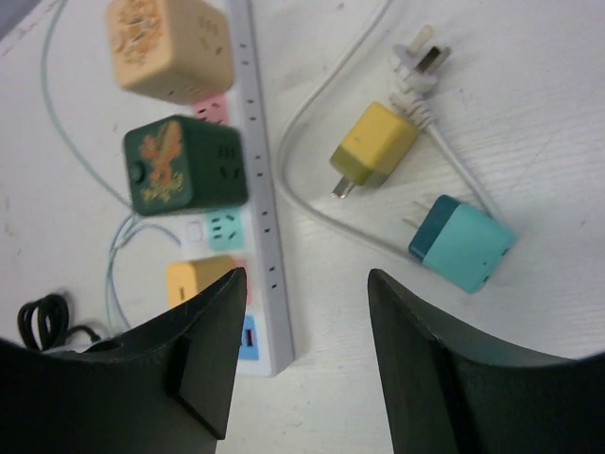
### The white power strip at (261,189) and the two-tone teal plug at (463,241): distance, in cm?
Approximately 14.3 cm.

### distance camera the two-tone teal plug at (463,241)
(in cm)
The camera is 20.2 cm from the two-tone teal plug at (463,241).

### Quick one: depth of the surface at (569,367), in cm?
The surface at (569,367) sits about 3.9 cm away.

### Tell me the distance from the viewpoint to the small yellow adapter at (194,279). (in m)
The depth is 0.241 m.

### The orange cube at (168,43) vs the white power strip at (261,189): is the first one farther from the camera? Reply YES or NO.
NO

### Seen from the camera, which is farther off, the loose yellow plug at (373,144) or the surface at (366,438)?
The surface at (366,438) sits farther back.

